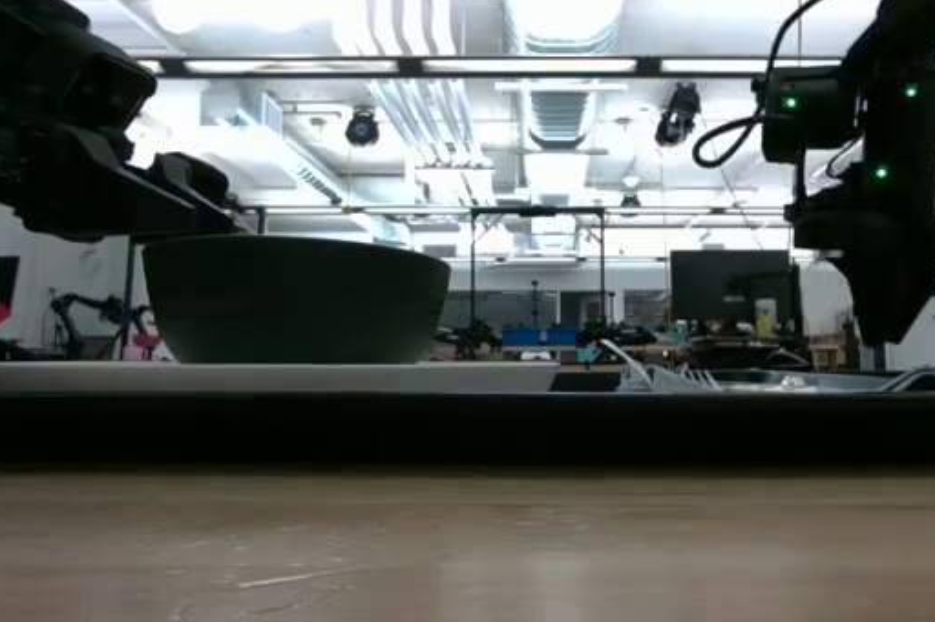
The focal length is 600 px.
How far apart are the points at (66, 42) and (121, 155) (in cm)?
6.9
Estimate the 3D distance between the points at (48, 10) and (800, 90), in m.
0.521
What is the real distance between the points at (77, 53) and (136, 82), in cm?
3.5
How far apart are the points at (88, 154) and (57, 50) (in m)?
0.069
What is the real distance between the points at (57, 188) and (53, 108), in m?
0.054
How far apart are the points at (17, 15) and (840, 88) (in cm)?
55.6
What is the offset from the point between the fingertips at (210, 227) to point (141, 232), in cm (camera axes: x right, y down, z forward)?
-2.9, 0.5, -1.5
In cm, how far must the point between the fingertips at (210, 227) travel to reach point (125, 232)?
4.1
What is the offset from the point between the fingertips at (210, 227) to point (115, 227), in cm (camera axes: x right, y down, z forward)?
-4.2, 0.2, -1.7
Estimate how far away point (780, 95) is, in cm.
47.8
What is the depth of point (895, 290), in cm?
44.0
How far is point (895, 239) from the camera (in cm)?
41.5
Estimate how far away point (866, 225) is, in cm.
40.1
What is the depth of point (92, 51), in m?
0.331
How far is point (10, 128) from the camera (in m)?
0.339
